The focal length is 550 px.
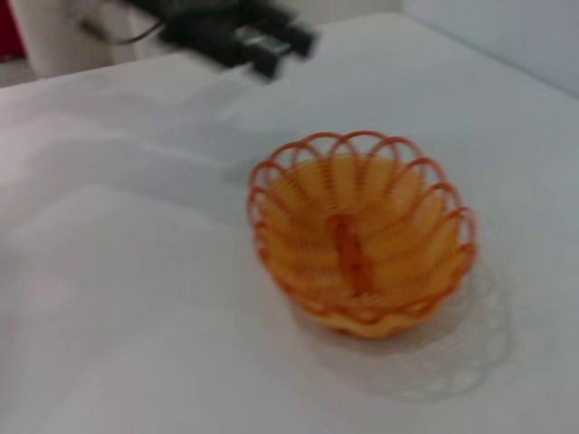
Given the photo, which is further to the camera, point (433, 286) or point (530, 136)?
point (530, 136)

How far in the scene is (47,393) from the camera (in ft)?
0.93

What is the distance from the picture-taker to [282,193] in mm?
361

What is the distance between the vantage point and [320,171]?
37.6 cm

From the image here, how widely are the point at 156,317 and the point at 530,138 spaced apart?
1.084 ft

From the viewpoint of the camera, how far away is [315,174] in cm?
37.4

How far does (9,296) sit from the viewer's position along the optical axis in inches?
13.63

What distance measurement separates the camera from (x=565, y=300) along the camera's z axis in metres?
0.31

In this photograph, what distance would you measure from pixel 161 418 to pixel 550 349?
7.81 inches

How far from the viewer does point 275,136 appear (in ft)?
1.62

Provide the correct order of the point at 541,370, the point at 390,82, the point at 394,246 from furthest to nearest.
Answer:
the point at 390,82 → the point at 394,246 → the point at 541,370

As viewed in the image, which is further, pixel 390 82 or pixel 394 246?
pixel 390 82

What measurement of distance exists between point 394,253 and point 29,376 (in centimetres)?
21.7

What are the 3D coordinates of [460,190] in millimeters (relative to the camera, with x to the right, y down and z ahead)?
(121, -20, 403)

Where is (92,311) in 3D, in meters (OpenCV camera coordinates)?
(-0.121, 0.056, 0.330)

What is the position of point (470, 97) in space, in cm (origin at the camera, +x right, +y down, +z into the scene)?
(16.7, -11.6, 52.7)

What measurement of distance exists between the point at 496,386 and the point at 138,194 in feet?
0.96

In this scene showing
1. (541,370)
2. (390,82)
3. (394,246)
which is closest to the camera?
(541,370)

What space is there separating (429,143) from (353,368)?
0.797 feet

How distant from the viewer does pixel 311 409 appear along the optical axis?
0.27 metres

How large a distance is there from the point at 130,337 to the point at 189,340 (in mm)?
34

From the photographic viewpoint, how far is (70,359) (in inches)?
11.85

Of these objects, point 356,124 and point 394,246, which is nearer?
point 394,246
